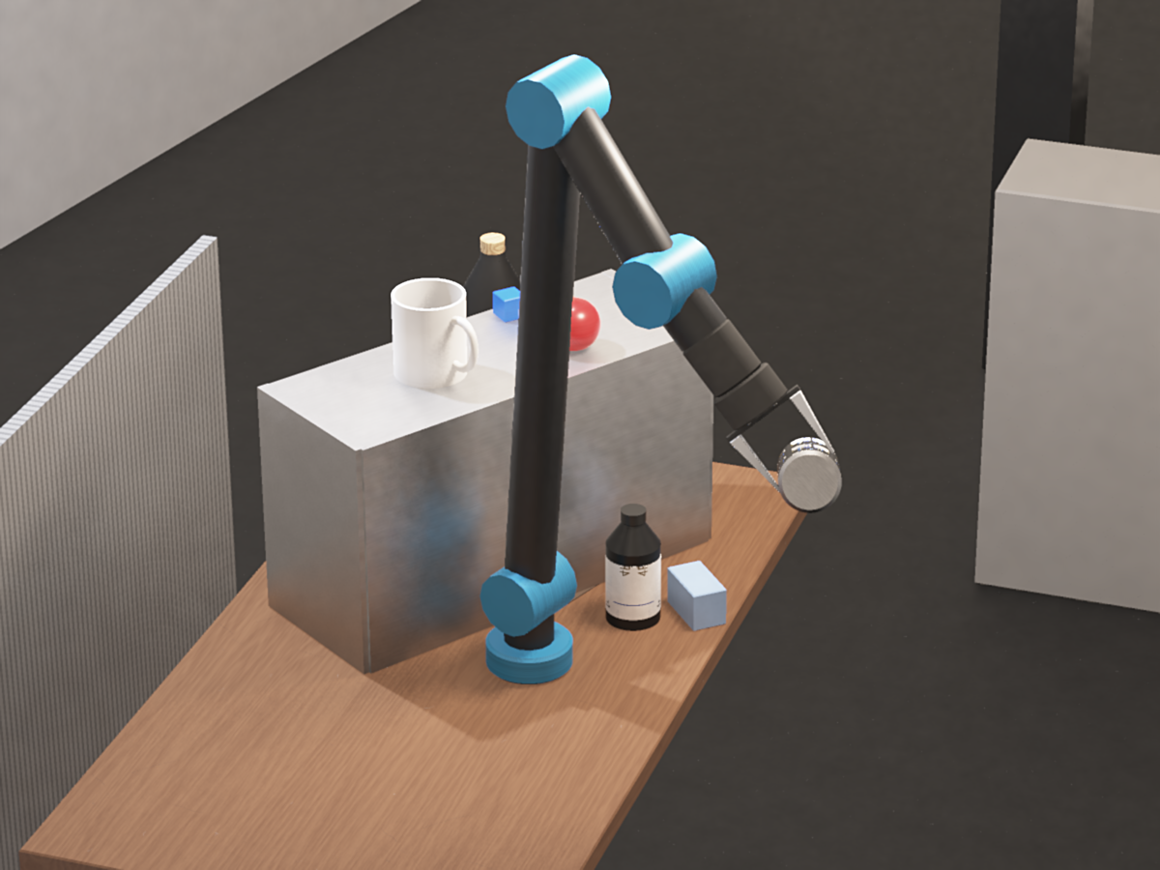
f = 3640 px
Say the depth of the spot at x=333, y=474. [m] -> 4.10 m.
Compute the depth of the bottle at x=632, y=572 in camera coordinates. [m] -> 4.23 m.
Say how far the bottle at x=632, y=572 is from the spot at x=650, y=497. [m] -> 0.16 m.
